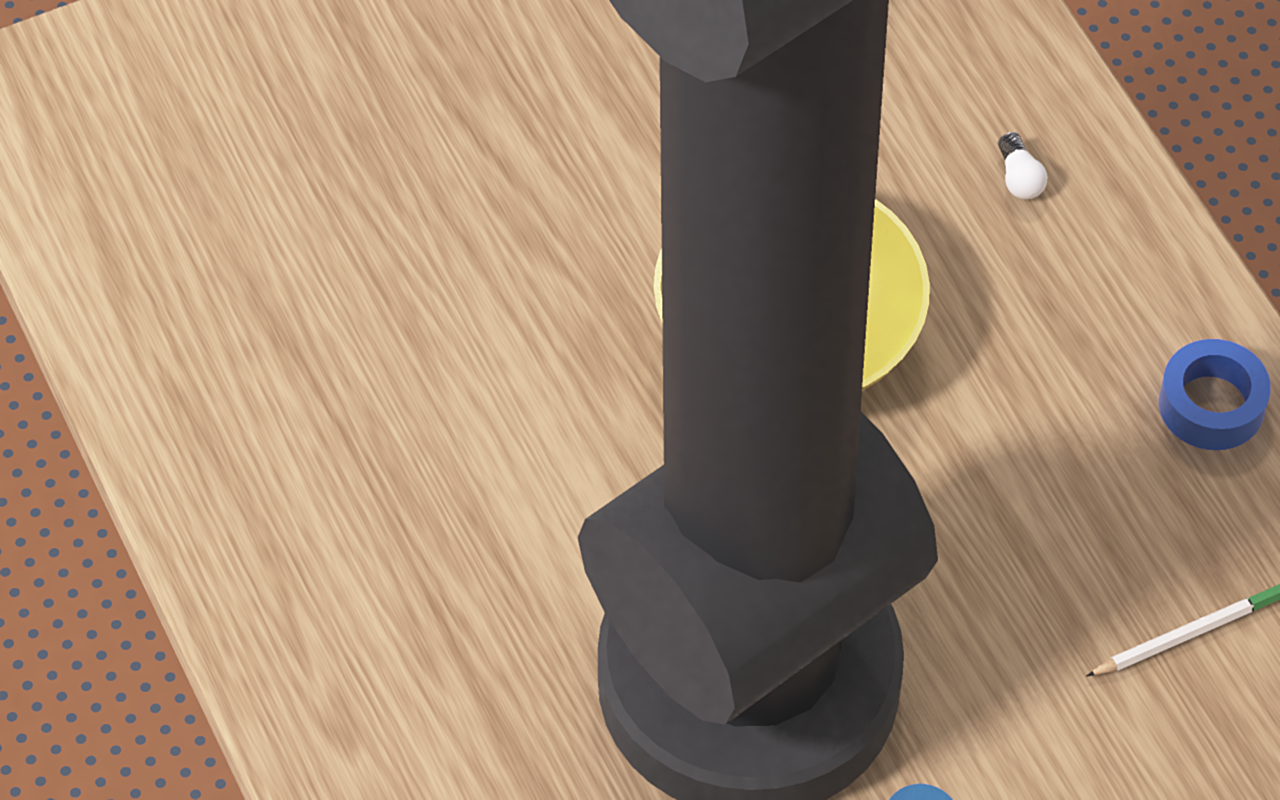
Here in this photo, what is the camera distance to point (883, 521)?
61.12 inches

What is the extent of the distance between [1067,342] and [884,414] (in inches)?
3.83

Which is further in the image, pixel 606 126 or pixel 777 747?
pixel 606 126

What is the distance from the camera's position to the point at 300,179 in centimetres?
183.5

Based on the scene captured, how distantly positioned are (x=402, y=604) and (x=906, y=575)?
25.8 cm

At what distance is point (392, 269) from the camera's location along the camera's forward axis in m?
1.81

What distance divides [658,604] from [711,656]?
3.4 centimetres

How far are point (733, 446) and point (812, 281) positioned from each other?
0.11 m

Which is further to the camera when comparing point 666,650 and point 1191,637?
point 1191,637

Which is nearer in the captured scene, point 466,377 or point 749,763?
point 749,763

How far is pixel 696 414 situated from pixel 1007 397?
1.171 ft

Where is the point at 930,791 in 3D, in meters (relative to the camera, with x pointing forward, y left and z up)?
(1.504, -0.116, -0.157)

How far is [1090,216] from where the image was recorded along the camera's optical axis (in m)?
1.83

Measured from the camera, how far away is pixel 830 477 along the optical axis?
4.872ft

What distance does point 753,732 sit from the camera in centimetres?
163.5

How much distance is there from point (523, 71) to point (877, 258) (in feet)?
0.70

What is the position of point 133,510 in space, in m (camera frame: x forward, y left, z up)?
(1.734, 0.233, -0.051)

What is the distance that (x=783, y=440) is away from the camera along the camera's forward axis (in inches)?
56.89

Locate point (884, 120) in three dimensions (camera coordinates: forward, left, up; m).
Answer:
(1.857, -0.121, 0.138)

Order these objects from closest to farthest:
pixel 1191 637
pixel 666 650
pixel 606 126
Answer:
pixel 666 650 < pixel 1191 637 < pixel 606 126

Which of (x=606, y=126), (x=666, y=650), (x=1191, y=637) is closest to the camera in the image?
(x=666, y=650)

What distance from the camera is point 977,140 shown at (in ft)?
6.07

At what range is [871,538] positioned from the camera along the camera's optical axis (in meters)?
1.55
